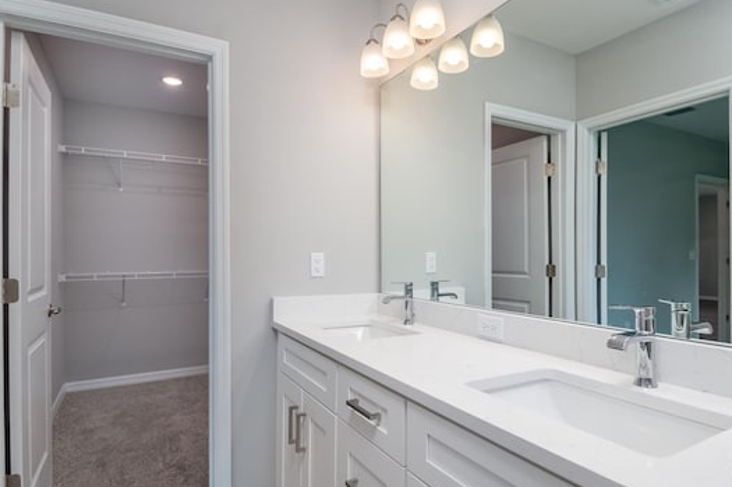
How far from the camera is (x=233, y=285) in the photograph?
71.0 inches

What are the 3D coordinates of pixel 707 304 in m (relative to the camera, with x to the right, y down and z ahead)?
(0.79, 0.14, 0.97)

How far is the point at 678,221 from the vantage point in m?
1.04

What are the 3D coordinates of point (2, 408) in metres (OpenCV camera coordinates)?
(-1.29, 0.59, 1.50)

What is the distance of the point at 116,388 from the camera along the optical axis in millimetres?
3661

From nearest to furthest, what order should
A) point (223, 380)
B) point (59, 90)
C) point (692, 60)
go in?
point (692, 60), point (223, 380), point (59, 90)

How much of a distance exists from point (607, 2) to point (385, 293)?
1446 mm

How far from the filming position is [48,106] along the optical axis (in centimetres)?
219

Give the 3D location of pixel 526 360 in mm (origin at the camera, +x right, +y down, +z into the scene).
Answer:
(458, 334, 1197)

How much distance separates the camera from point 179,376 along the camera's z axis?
158 inches

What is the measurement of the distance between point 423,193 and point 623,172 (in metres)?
0.94

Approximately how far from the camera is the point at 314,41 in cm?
200

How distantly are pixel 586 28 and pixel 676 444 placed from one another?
1.13 metres

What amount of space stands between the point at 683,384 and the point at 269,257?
1510mm

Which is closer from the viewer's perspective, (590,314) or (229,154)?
(590,314)

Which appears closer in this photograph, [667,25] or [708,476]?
[708,476]

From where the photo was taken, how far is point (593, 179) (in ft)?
4.10

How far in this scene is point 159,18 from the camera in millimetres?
1690

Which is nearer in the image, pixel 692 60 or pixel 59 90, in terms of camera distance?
pixel 692 60

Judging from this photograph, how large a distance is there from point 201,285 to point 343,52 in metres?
2.89

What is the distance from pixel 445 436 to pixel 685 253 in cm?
73

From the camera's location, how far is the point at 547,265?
141 centimetres

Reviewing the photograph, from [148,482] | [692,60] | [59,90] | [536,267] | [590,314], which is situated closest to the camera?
[692,60]
